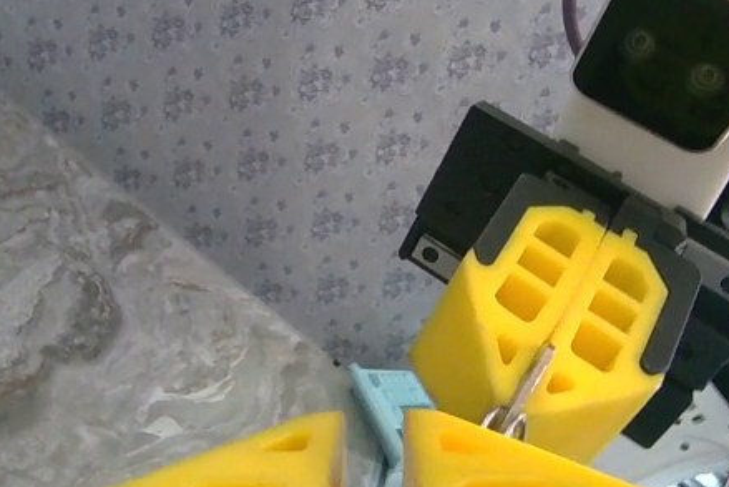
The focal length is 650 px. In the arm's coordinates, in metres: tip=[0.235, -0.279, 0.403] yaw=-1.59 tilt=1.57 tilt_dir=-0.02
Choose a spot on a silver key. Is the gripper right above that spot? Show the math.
Silver key: at (538, 374)
Spot straight below the gripper: below the picture
Error right in the picture ≈ 0.039 m
Error up in the picture ≈ 0.038 m
Picture right, in the arm's axes = (cos(yaw), sin(yaw)) = (cos(-1.59), sin(-1.59)) = (-0.019, -1.000)
Picture up, in the arm's axes = (-sin(yaw), cos(yaw)) = (1.000, -0.019)
Move = error right × picture right + error up × picture up = 0.039 × (-0.019, -1.000) + 0.038 × (1.000, -0.019) = (0.037, -0.040) m
Target = tip + move = (0.235, -0.279) + (0.037, -0.040) = (0.272, -0.319) m
Distance to move = √(0.037² + (-0.040)²) = 0.054 m
Lined up (within 0.02 m)? 0.054 ≥ 0.02, so no
